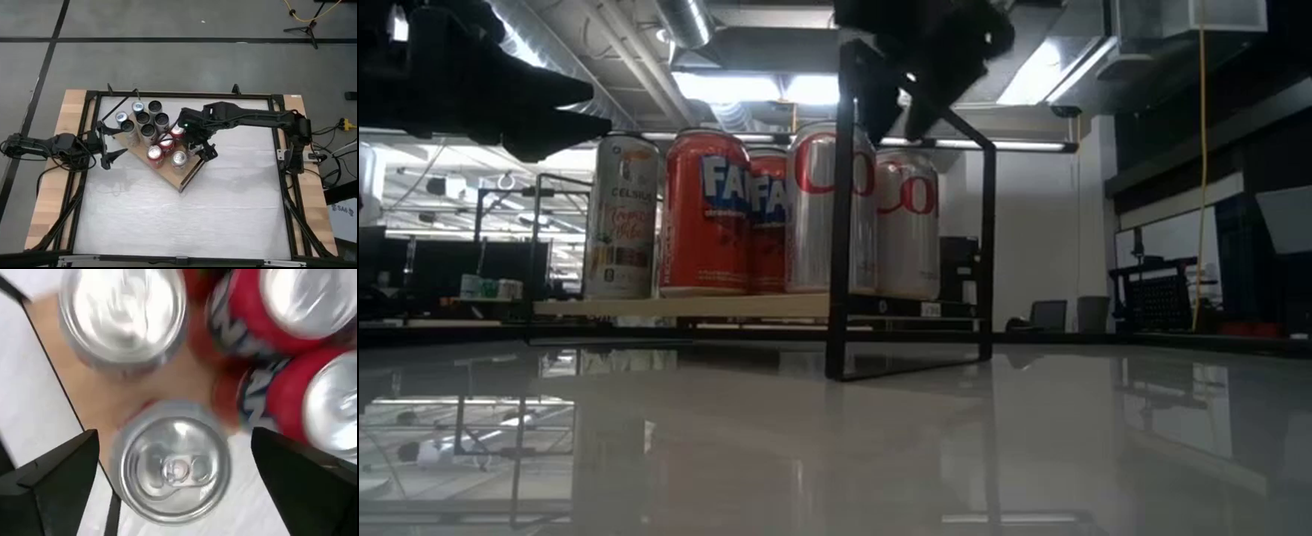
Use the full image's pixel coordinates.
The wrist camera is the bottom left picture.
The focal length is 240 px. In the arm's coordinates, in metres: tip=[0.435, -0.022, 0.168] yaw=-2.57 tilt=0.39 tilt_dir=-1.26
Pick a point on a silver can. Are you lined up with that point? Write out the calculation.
Silver can: pixel (174, 463)
Going straight down, the gripper lands at: (174, 443)
Gap right in the picture ≈ -0.002 m
Gap up in the picture ≈ -0.006 m
Picture right, in the arm's axes = (cos(yaw), sin(yaw)) = (cos(-2.57), sin(-2.57)) = (-0.841, -0.541)
Picture up, in the arm's axes = (-sin(yaw), cos(yaw)) = (0.541, -0.841)
Move = gap right · picture right + gap up · picture up = -0.002 · (-0.841, -0.541) + (-0.006) · (0.541, -0.841) = (-0.002, 0.006) m
Target = tip + move = (0.435, -0.022) + (-0.002, 0.006) = (0.433, -0.016) m
Distance to move = √((-0.002)² + 0.006²) = 0.006 m
Lined up (within 0.02 m)? 0.006 < 0.02, so yes
